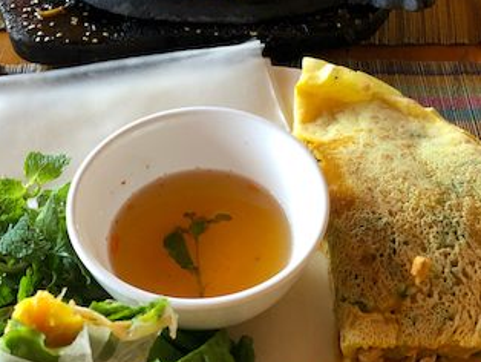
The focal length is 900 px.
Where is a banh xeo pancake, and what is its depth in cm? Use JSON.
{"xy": [426, 233], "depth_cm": 37.9}
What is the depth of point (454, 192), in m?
0.390
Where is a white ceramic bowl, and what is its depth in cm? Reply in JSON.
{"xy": [186, 154], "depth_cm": 40.8}
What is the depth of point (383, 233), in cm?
38.1
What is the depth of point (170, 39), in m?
0.488
